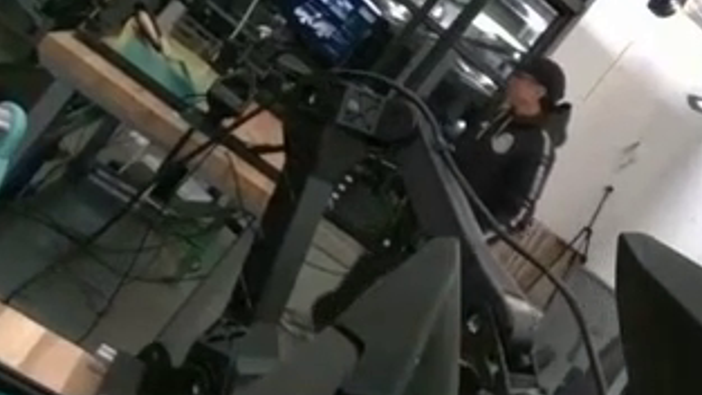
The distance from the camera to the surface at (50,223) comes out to 8.7 feet.
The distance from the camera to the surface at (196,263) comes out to 9.4 feet.
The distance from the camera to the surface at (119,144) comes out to 10.4 feet.
